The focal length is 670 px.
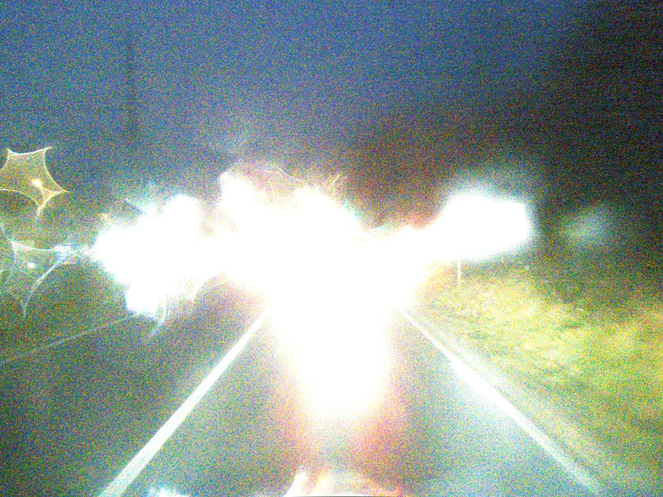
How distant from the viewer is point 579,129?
19.0 meters

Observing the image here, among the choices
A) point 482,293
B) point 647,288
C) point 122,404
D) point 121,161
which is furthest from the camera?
point 121,161

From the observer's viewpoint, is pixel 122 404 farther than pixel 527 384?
No

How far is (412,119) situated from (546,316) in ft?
26.2

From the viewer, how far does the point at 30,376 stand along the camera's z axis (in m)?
8.27

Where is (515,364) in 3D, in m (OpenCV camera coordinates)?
(2.18, 1.32, 7.92)

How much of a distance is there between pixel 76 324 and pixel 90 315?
5.13ft

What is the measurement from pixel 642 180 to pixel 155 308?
1208 centimetres

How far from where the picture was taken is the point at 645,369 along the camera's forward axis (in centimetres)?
669

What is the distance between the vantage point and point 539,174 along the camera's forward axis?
1722cm

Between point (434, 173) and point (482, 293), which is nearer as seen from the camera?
point (482, 293)

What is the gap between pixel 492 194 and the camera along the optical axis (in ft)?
56.9

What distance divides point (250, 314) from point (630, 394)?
8700 millimetres

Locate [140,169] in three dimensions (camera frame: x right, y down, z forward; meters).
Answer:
(-9.64, -3.79, 33.86)

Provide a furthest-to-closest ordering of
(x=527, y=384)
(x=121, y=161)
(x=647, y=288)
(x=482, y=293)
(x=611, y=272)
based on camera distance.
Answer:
(x=121, y=161), (x=482, y=293), (x=611, y=272), (x=647, y=288), (x=527, y=384)

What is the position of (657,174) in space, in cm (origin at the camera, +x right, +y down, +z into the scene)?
(602, -130, 1226)

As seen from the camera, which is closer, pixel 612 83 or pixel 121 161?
pixel 612 83

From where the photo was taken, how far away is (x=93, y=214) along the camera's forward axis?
2447 inches

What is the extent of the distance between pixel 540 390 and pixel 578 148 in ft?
37.3

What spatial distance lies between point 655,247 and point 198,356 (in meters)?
8.76

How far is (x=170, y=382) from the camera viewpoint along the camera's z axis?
7555mm

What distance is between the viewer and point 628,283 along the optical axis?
11.0m

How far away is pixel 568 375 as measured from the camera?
761 centimetres
